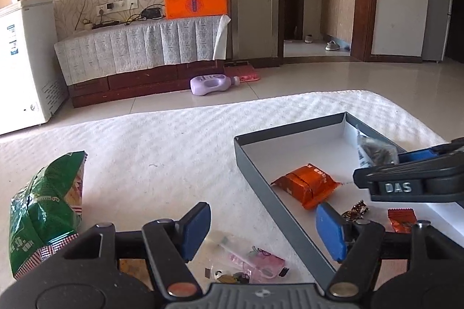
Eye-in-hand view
Prompt: the orange snack how wide
Answer in inches.
Response: 1.9 inches

Prompt: What's the z-distance of the bed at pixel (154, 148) from the camera, in inches?
Response: 15.0 inches

Prompt: closer one? the green bag / the orange snack
Response: The green bag

